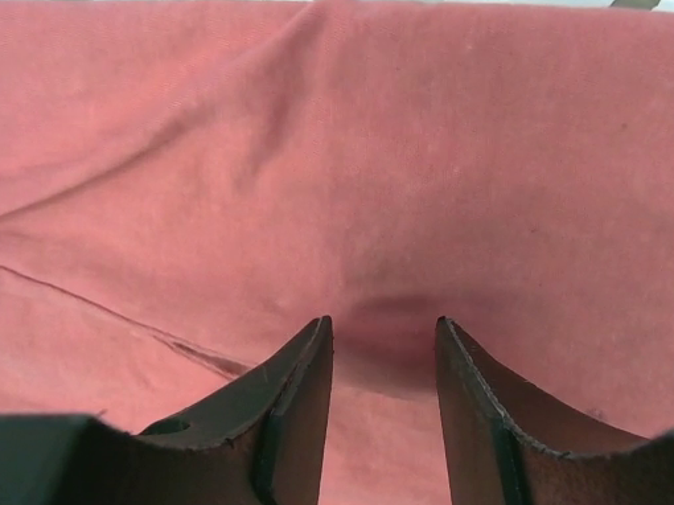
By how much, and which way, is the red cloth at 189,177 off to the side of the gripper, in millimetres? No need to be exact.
left 61 millimetres
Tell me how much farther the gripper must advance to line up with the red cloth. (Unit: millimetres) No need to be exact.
46 millimetres
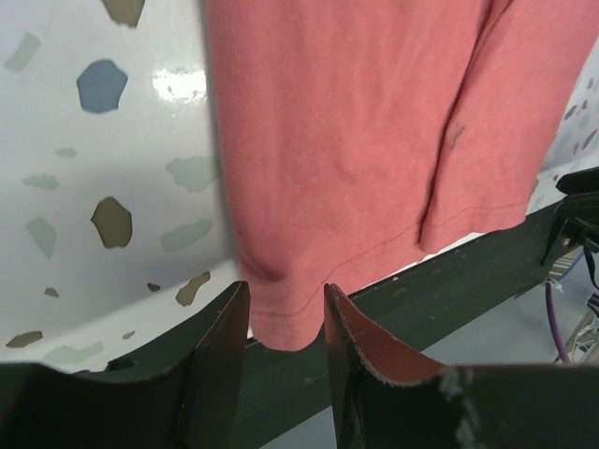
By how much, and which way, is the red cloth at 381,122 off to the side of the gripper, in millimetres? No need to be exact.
right 43 millimetres
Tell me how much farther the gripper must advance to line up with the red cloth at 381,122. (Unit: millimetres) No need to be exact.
64 millimetres
